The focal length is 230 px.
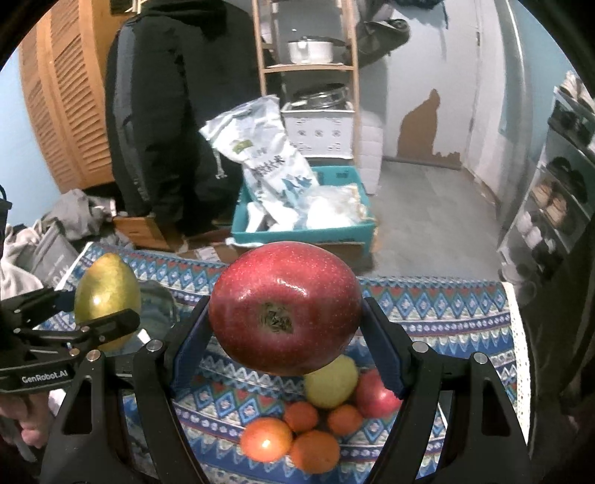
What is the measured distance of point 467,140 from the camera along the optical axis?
47.03 inches

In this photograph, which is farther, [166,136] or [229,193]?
[229,193]

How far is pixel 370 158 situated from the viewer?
1.042 metres

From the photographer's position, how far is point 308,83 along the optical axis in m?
0.814

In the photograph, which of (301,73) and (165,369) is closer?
(165,369)

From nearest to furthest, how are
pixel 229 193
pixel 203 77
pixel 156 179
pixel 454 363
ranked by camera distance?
pixel 454 363
pixel 203 77
pixel 156 179
pixel 229 193

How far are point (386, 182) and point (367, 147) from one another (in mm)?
367

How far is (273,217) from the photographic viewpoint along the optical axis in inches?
23.20

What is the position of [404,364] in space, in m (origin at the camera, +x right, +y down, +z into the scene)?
(0.039, 0.041, 0.061)

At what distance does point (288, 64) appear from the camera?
59.9 centimetres

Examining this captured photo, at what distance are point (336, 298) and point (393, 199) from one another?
1.245 meters

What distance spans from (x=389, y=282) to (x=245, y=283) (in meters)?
0.351

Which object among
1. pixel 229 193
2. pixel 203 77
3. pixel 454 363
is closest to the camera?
pixel 454 363

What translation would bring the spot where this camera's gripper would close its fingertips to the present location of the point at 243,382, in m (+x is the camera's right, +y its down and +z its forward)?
(-0.066, 0.174, 0.162)

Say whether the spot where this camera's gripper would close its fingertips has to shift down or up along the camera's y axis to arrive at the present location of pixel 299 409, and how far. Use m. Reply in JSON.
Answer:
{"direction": "down", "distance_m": 0.180}

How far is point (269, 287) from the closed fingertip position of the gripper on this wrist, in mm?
53

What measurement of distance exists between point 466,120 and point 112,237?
2.309 m

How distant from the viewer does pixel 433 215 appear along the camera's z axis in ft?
3.429

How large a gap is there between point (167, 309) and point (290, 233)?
0.319m

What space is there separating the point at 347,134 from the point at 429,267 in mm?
626

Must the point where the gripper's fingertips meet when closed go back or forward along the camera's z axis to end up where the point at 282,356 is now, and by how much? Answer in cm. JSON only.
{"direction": "back", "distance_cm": 5.0}

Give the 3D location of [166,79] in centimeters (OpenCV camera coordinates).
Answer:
(-31.7, -42.2, 42.7)

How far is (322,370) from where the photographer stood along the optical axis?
0.258 m

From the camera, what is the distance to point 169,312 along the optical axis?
1.272 ft

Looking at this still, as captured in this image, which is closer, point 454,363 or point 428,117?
point 454,363

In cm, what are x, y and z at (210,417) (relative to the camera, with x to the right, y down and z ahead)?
(-11.1, 25.3, 24.3)

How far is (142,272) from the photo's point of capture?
0.463m
